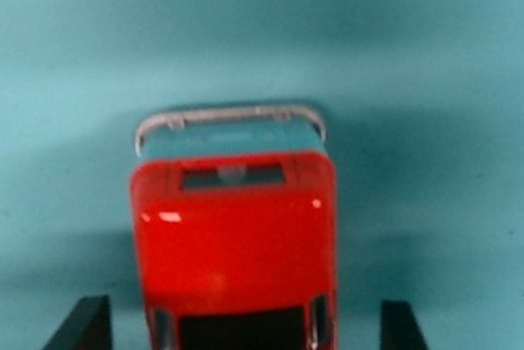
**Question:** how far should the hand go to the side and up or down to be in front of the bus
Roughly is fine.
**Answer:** left 1mm, up 15mm

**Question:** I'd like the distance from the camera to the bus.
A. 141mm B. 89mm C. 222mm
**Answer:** A

